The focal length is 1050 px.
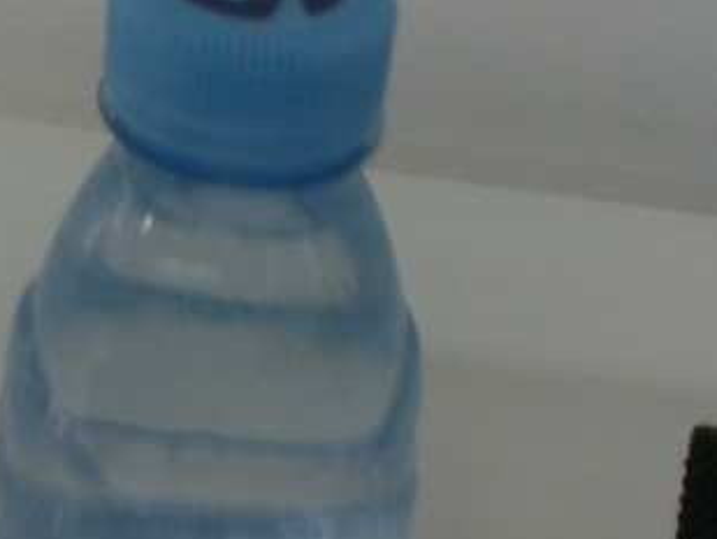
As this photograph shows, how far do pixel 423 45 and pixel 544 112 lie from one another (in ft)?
0.20

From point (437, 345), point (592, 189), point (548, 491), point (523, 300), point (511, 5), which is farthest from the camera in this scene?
point (592, 189)

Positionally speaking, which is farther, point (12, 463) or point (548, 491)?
point (548, 491)

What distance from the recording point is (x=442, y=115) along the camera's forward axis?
1.484 feet

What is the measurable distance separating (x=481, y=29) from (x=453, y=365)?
0.560 ft

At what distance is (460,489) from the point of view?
27.6cm

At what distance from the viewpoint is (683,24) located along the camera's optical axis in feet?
1.40

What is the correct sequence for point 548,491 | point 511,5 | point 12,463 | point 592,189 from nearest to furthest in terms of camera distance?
point 12,463 → point 548,491 → point 511,5 → point 592,189

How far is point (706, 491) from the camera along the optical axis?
0.11 metres

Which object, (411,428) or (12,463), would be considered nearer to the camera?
(12,463)

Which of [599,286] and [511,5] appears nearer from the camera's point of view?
[599,286]

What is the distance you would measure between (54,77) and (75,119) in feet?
0.23

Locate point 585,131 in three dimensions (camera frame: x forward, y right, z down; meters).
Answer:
(0.459, 0.096, -0.059)

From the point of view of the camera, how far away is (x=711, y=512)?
0.11 m

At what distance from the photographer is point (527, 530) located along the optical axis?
27.1 centimetres

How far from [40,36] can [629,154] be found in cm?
25.5

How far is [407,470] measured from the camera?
27.7 centimetres

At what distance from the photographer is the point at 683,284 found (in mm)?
371

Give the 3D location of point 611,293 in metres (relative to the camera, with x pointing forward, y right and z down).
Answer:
(0.359, 0.083, 0.008)

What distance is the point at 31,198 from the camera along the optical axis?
333 millimetres

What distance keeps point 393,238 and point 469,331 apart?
4.7cm

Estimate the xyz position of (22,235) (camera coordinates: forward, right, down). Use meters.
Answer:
(0.319, -0.105, -0.011)
